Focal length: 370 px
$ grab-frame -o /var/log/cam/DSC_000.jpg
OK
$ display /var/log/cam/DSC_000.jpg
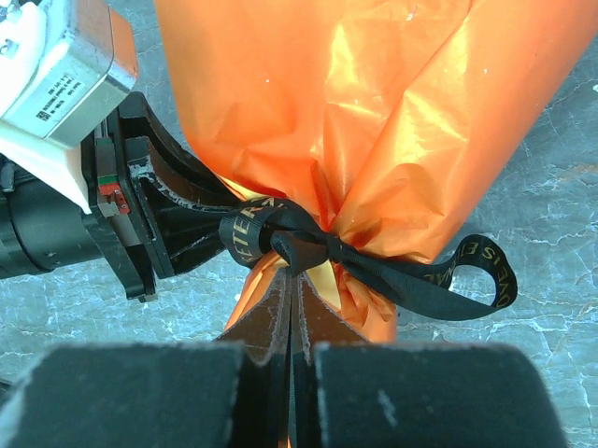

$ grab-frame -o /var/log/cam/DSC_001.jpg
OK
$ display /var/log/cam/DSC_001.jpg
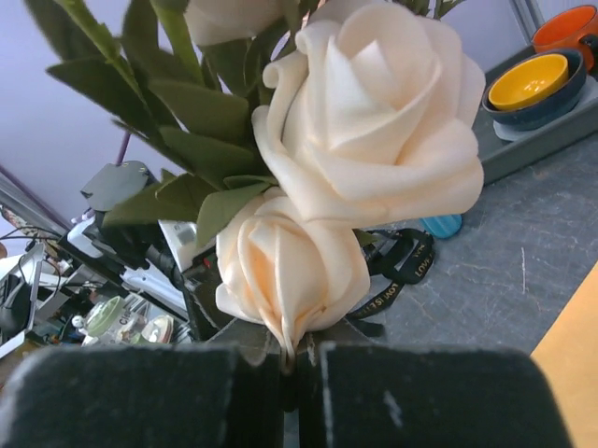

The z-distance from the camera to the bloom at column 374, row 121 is 8.2 centimeters.
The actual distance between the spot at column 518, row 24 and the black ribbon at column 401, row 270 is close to 60.4 centimeters.
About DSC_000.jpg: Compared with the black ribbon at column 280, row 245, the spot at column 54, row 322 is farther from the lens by 21.6 centimeters.
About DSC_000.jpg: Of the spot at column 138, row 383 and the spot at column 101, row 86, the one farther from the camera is the spot at column 101, row 86.
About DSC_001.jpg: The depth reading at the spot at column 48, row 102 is 73.6 centimeters.
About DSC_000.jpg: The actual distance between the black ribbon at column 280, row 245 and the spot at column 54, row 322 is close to 34.1 centimeters.
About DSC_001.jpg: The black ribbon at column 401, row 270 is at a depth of 59.2 centimeters.
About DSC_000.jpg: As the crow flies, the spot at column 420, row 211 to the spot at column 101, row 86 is 13.7 centimeters.
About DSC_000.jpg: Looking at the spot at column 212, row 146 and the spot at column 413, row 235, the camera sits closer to the spot at column 413, row 235.
